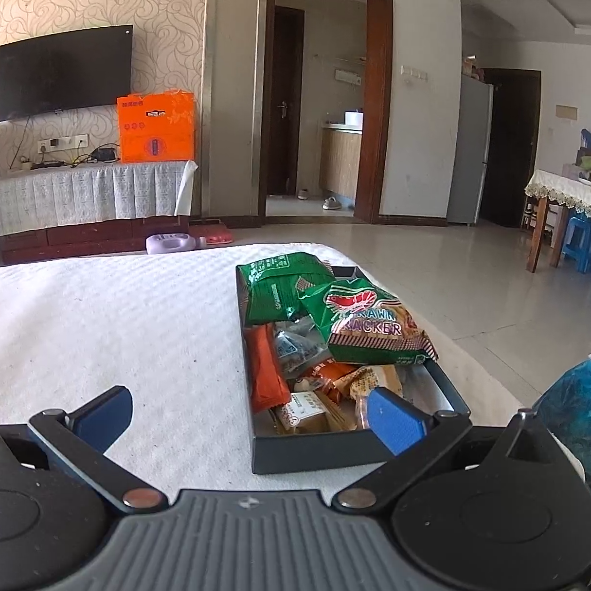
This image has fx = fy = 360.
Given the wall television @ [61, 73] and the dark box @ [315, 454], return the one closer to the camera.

The dark box

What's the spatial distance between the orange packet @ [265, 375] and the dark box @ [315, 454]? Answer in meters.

0.082 metres

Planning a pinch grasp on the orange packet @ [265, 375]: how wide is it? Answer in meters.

0.029 metres

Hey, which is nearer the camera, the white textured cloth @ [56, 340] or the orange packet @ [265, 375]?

The orange packet

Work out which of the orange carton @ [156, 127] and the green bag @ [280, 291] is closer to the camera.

The green bag

